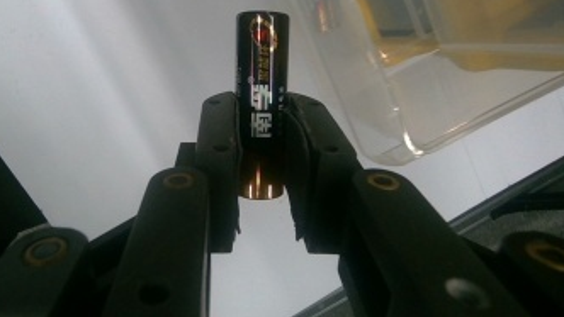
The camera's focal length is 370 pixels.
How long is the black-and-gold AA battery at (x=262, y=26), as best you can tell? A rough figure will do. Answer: 2 in
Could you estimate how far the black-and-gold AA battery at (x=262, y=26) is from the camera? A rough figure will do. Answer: 4 in
